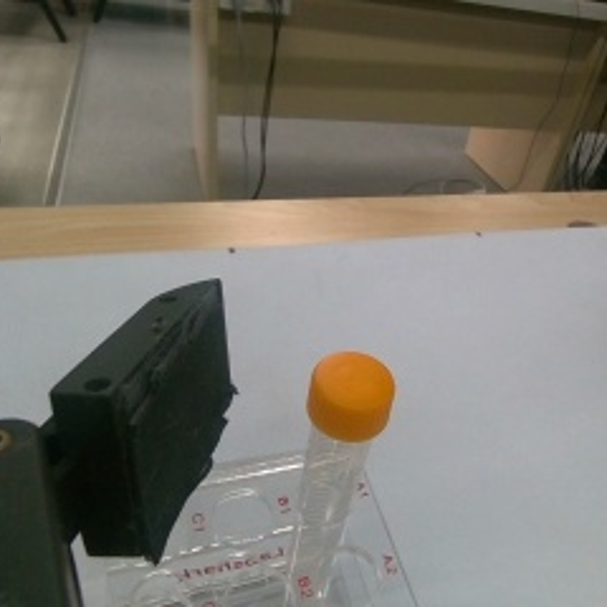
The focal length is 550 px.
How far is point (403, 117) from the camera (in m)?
1.611
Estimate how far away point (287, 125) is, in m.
2.373
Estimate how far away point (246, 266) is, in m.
0.367
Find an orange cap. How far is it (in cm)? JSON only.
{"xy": [350, 388], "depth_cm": 13.1}
